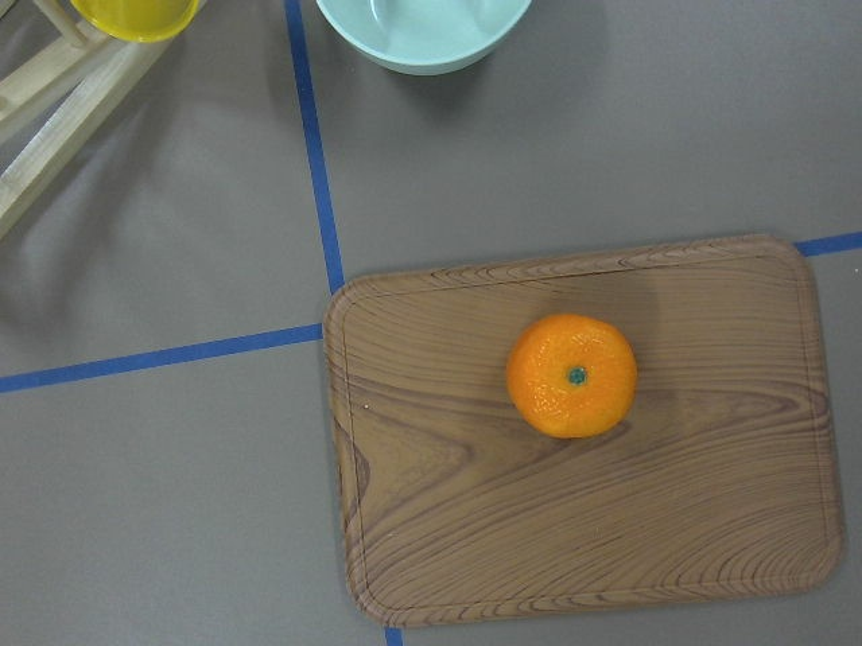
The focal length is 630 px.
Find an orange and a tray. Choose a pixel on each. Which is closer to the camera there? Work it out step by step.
Orange: at (570, 369), depth ≈ 32.9 cm
Tray: at (477, 517), depth ≈ 37.1 cm
Comparison: 32.9 < 37.1
Answer: orange
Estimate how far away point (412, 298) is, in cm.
38.2
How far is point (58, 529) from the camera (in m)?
0.39
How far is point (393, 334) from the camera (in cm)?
38.2
